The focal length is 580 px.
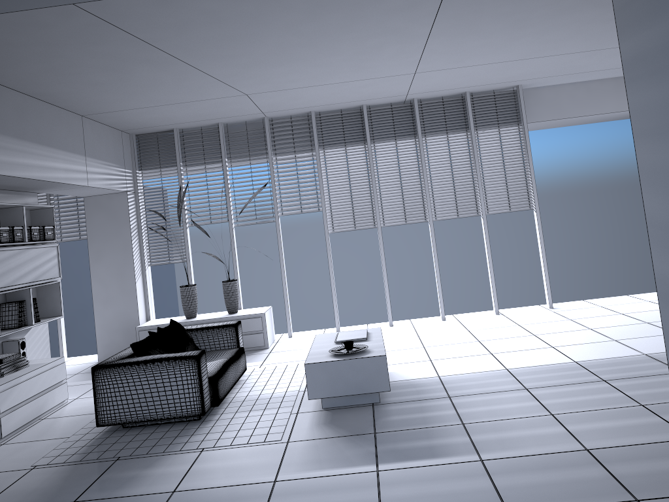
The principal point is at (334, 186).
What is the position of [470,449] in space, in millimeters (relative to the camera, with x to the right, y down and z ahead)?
(823, 1592, 3495)

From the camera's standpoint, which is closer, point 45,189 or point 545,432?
point 545,432

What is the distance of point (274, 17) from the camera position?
435 cm

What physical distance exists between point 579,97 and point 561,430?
573cm

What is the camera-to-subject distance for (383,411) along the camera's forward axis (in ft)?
14.3

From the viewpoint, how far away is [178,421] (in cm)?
467

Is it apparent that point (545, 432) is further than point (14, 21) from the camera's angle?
No

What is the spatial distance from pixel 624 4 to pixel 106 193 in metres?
7.16

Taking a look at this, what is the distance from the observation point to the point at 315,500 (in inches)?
121

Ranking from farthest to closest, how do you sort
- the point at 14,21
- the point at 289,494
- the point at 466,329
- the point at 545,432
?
the point at 466,329, the point at 14,21, the point at 545,432, the point at 289,494

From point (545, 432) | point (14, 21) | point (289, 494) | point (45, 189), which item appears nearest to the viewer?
point (289, 494)

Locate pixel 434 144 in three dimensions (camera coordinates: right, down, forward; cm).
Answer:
(139, -59, 802)

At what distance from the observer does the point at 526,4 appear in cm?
474

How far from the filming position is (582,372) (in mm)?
4744

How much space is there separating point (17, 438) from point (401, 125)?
18.6 feet

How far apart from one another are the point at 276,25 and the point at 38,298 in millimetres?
4217

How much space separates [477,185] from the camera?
310 inches

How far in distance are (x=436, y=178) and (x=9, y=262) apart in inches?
206

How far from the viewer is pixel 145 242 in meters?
8.09

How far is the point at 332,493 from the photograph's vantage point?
10.3 ft

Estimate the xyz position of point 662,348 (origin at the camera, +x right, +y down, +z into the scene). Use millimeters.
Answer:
(2961, 1453, 5193)

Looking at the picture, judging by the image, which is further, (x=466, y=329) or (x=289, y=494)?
(x=466, y=329)

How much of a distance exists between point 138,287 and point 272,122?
2899 mm
